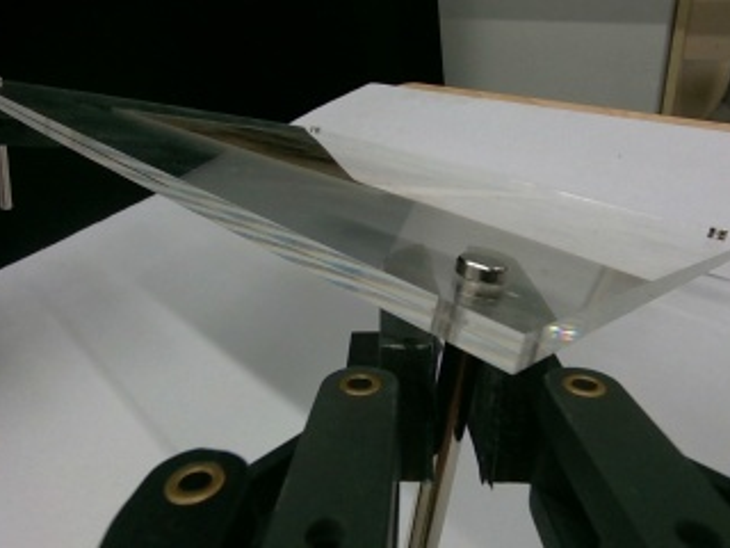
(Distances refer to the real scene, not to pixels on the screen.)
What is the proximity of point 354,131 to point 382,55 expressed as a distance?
0.893 meters

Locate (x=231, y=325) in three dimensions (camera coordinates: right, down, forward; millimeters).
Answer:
(-79, 30, 300)

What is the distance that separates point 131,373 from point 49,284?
0.152 m

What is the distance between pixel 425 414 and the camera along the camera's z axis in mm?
79

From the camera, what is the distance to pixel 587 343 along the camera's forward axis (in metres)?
0.230

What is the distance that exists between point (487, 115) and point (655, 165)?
0.560ft

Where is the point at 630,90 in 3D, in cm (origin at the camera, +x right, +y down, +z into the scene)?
(71.4, -49.4, 128.0)

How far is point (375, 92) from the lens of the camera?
0.575 metres

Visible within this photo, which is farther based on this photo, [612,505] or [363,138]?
[363,138]

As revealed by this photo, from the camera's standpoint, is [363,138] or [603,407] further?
[363,138]

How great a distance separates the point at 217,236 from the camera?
1.273 feet

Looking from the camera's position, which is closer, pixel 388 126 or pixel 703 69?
pixel 388 126

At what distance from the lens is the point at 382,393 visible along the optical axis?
0.228 ft

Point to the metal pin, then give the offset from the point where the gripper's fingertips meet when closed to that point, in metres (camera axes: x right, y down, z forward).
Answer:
[441, 455], offset (-0.003, 0.025, -0.027)

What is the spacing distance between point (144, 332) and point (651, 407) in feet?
0.916

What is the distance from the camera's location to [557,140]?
0.391m

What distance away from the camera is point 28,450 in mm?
256

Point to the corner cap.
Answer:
(480, 270)

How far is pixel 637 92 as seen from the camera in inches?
50.22
